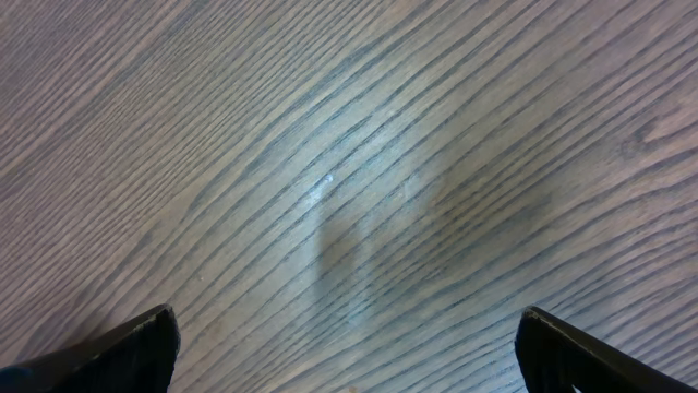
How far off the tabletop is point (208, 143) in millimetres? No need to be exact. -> Its height is 0 millimeters.
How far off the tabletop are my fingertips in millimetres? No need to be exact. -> The tips are 97 millimeters up.
